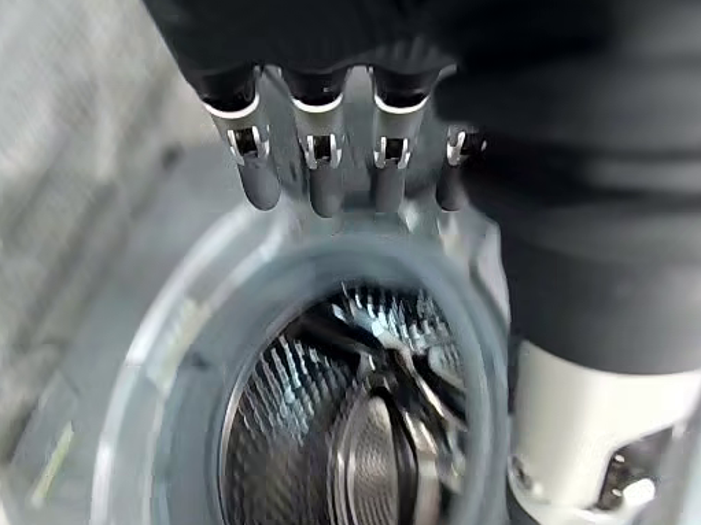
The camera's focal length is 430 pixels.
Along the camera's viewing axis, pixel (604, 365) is 6.1 centimetres out.
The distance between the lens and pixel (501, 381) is 25.7 centimetres.
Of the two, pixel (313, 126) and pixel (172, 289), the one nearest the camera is pixel (313, 126).
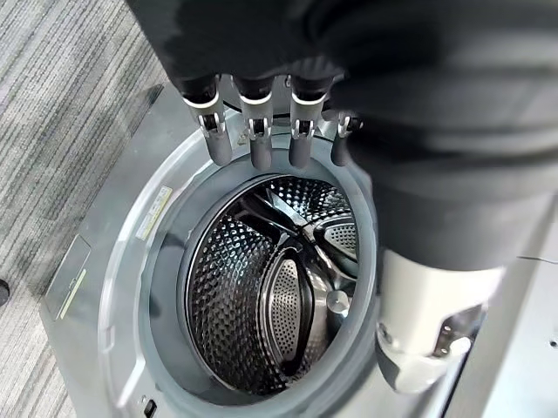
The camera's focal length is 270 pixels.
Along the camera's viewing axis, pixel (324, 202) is 71.2 centimetres out.
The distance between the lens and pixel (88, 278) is 44.1 centimetres.
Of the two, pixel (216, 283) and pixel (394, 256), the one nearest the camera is pixel (394, 256).
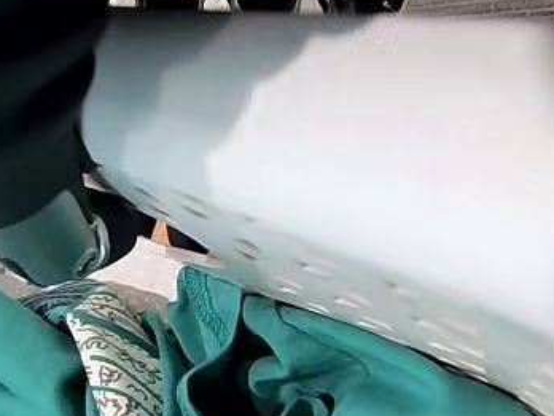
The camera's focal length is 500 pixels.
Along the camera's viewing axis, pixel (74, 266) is 8.7 centimetres out.
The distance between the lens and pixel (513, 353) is 6.5 centimetres.
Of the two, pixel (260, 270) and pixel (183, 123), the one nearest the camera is pixel (183, 123).
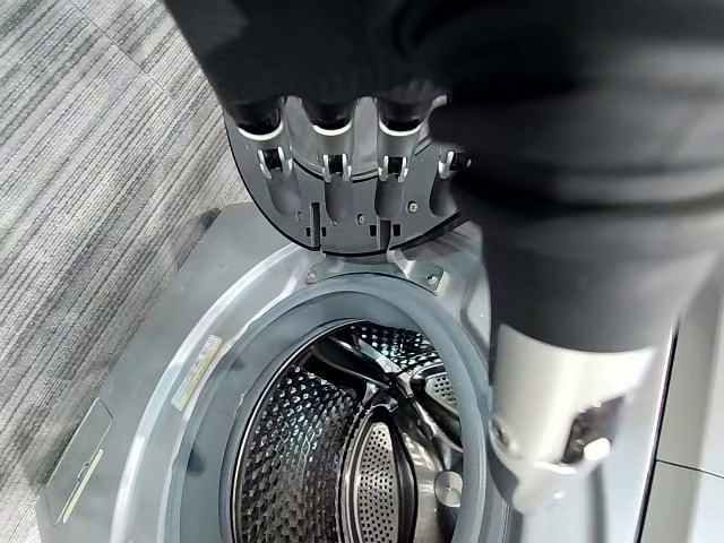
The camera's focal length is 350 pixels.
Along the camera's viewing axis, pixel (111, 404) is 47.6 centimetres out.
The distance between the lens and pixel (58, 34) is 46.5 centimetres.
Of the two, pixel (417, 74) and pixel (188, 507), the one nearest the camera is pixel (417, 74).
